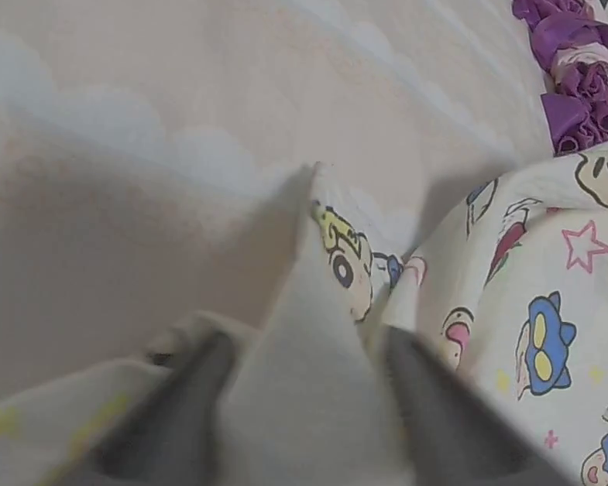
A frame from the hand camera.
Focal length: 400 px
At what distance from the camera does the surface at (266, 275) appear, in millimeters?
110
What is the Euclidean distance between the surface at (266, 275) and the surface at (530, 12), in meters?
0.460
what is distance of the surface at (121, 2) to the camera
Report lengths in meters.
0.086
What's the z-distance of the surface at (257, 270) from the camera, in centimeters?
10.9
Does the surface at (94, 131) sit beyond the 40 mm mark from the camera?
Yes.
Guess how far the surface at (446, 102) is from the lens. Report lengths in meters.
0.196
